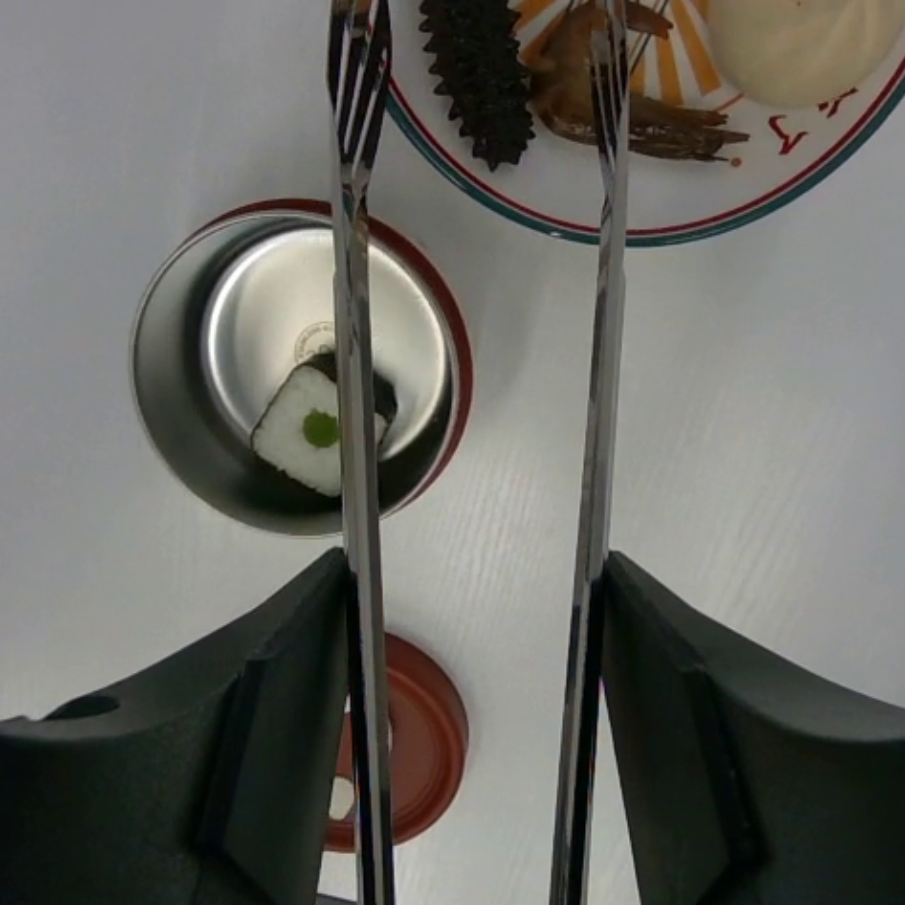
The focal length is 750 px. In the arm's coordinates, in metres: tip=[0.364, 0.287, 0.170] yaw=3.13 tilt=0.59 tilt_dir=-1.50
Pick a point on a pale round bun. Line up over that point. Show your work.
Pale round bun: at (791, 52)
Going straight down, the gripper lands at: (498, 404)
Error right in the picture ≈ 0.090 m
Error up in the picture ≈ 0.117 m
Picture right, in the arm's axes = (cos(yaw), sin(yaw)) = (cos(3.13), sin(3.13)) = (-1.000, 0.012)
Picture up, in the arm's axes = (-sin(yaw), cos(yaw)) = (-0.012, -1.000)
Move = error right × picture right + error up × picture up = 0.090 × (-1.000, 0.012) + 0.117 × (-0.012, -1.000) = (-0.091, -0.116) m
New position = tip + move = (0.364, 0.287) + (-0.091, -0.116) = (0.273, 0.171) m
Distance to move = √((-0.091)² + (-0.116)²) = 0.147 m
Lined up already (within 0.02 m)? 0.147 ≥ 0.02, so no
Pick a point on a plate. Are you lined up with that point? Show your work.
Plate: at (685, 201)
Going straight down, the gripper lands at: (498, 404)
Error right in the picture ≈ 0.066 m
Error up in the picture ≈ 0.076 m
Picture right, in the arm's axes = (cos(yaw), sin(yaw)) = (cos(3.13), sin(3.13)) = (-1.000, 0.012)
Picture up, in the arm's axes = (-sin(yaw), cos(yaw)) = (-0.012, -1.000)
Move = error right × picture right + error up × picture up = 0.066 × (-1.000, 0.012) + 0.076 × (-0.012, -1.000) = (-0.067, -0.075) m
New position = tip + move = (0.364, 0.287) + (-0.067, -0.075) = (0.297, 0.212) m
Distance to move = √((-0.067)² + (-0.075)²) = 0.101 m
Lined up (within 0.02 m)? 0.101 ≥ 0.02, so no
